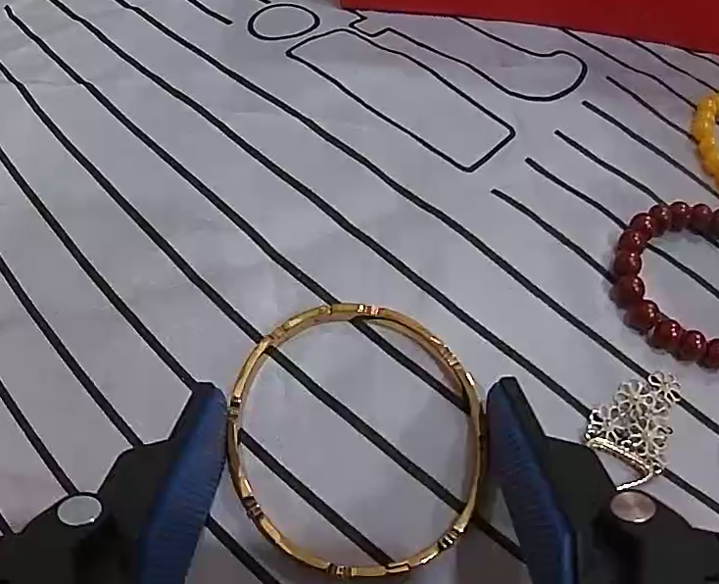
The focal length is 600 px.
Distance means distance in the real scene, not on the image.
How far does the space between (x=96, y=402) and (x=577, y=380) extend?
110mm

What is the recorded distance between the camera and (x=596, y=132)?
177 millimetres

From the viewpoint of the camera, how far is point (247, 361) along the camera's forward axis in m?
0.13

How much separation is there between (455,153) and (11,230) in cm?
12.8

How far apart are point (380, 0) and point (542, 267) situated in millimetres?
120

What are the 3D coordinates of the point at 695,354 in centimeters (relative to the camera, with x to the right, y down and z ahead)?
(8.4, 1.7, 13.4)

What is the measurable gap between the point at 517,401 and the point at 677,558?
1.96 inches

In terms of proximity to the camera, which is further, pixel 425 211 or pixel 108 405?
pixel 425 211

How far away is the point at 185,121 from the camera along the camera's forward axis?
0.17 m

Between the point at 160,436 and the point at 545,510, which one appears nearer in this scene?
the point at 545,510

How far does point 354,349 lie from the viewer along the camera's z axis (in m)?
0.14

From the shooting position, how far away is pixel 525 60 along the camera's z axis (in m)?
0.19

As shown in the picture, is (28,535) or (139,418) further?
(139,418)

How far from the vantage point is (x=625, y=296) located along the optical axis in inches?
5.63

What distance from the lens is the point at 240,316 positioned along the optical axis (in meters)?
0.14

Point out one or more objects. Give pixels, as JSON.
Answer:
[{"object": "gold bangle", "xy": [358, 439]}]

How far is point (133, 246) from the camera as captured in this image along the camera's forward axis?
14.6 cm

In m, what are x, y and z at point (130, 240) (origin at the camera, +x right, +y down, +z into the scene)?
(-0.059, -0.013, 0.147)
